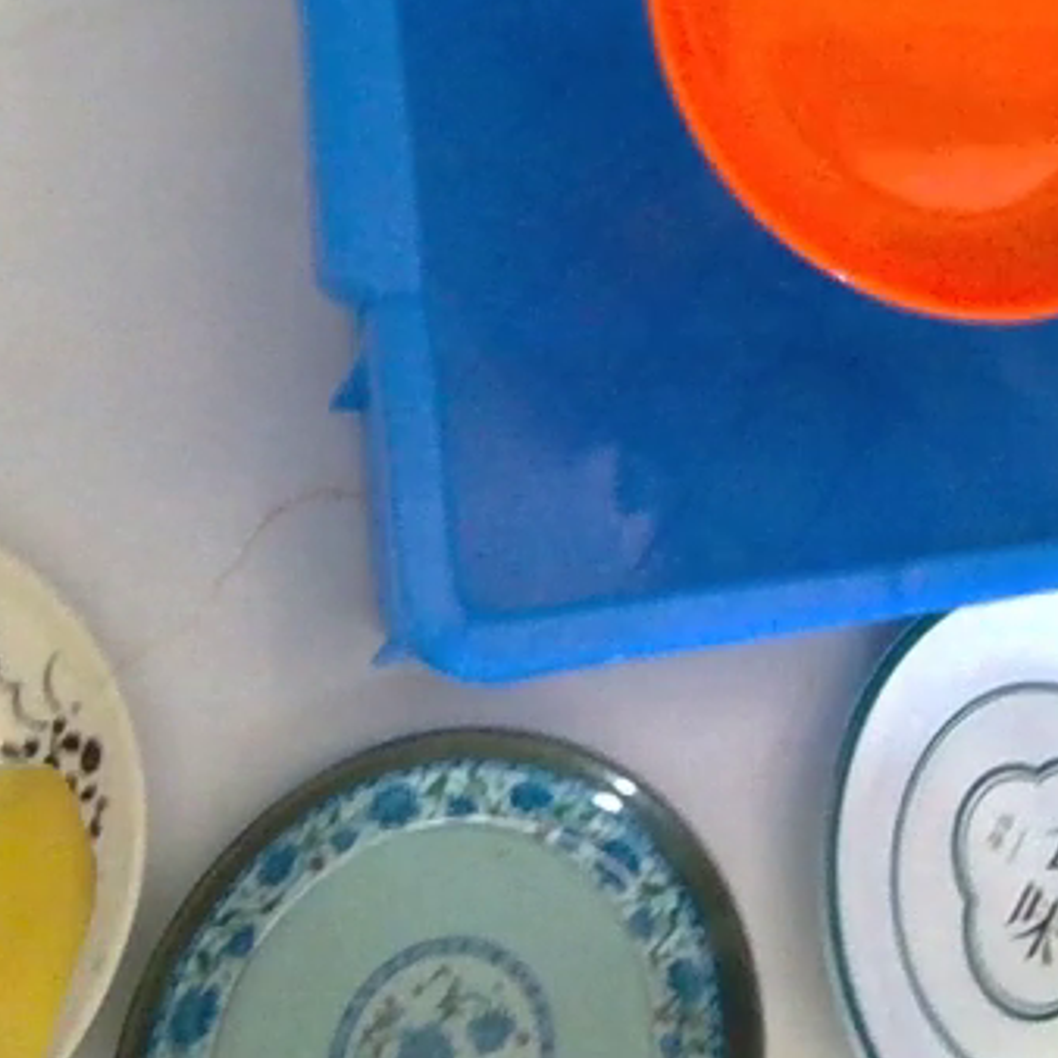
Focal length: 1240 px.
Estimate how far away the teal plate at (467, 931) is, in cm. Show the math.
True size: about 13.7 cm
Opposite edges: (170, 926), (740, 926)
Size in the image = 740 - 170 = 570 px
Distance from the camera = focal length * true size / size in the image = 1240 * 13.7 / 570 = 29.8 cm
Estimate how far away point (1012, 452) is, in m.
0.409
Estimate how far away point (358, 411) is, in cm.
32.8
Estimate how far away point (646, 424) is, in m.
0.357
